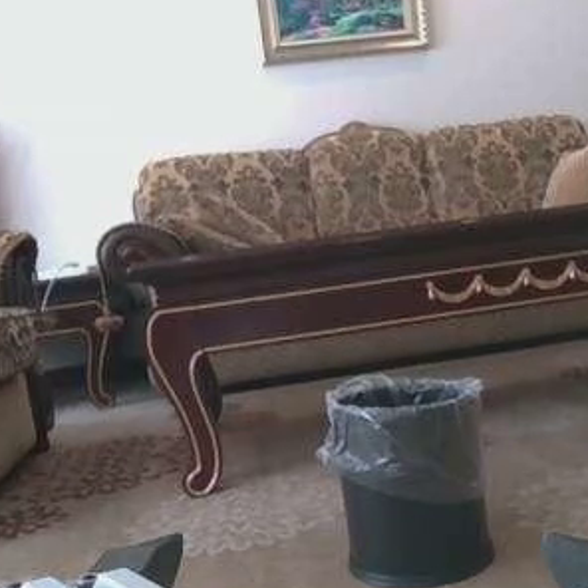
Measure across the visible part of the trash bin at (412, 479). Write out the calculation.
Physical size: about 20.0 cm
Opposite edges: (343, 485), (481, 475)
Size in the image = sqrt((481 - 343)^2 + (485 - 475)^2) = 138 px
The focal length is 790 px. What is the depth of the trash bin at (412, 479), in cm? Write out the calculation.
Distance = focal length * physical size / size in the image = 790 * 20.0 / 138 = 114.5 cm
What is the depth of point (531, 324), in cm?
294.1
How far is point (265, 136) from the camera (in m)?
3.68
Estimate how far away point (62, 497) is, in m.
1.83
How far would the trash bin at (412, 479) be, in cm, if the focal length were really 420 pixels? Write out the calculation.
Distance = focal length * physical size / size in the image = 420 * 20.0 / 138 = 60.9 cm
